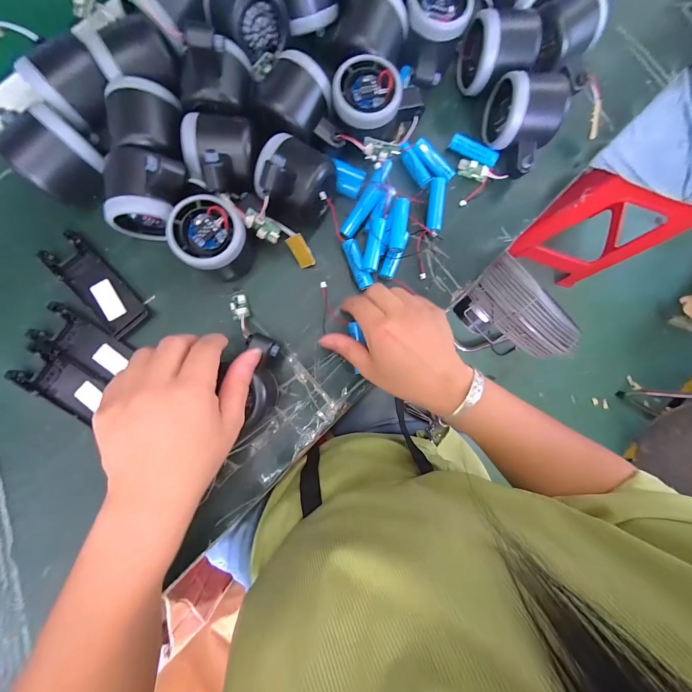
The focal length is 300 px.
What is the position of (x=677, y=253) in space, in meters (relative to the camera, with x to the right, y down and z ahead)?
(1.200, -0.334, 1.072)

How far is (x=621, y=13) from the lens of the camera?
335mm

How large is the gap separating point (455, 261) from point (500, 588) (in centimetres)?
26.0

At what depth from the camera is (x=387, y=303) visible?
0.247 meters

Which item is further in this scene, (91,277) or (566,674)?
(91,277)

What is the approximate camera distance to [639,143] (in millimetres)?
533

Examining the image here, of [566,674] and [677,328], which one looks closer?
[566,674]

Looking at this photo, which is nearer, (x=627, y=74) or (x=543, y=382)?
(x=627, y=74)

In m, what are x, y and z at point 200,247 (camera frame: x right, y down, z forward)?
(-0.118, -0.080, 0.240)

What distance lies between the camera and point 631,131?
1.709 feet

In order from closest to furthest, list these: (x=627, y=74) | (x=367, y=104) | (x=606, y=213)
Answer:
(x=367, y=104) < (x=627, y=74) < (x=606, y=213)

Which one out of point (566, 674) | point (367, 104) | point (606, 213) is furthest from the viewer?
point (606, 213)

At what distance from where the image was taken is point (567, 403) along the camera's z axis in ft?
3.581

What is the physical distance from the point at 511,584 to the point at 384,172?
1.070 ft

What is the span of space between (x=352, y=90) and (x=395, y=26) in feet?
0.247

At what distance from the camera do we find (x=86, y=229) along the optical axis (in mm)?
280

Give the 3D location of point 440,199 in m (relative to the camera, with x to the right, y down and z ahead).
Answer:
(0.093, -0.144, 0.291)

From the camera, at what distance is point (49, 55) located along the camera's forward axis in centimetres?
22.7

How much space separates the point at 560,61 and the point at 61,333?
20.95 inches

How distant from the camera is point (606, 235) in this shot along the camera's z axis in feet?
3.337

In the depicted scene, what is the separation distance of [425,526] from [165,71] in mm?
408

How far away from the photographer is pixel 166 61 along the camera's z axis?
0.817ft

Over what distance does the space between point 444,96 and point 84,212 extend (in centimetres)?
37.5
